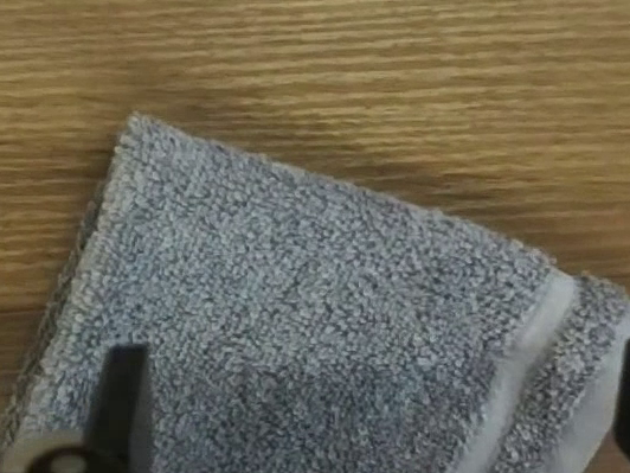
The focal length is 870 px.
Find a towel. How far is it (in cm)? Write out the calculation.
Position in the image: (386, 352)
Endpoints: (56, 291), (587, 463)
Size in pixels = sqrt((587 - 56)**2 + (463 - 291)**2) = 558 px
Actual size ~ 16.9 cm
Depth = focal length * actual size / size in pixels = 870 * 16.9 / 558 = 26.3 cm
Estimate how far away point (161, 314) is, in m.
0.257
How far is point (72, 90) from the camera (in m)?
0.254
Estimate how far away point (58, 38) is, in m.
0.250
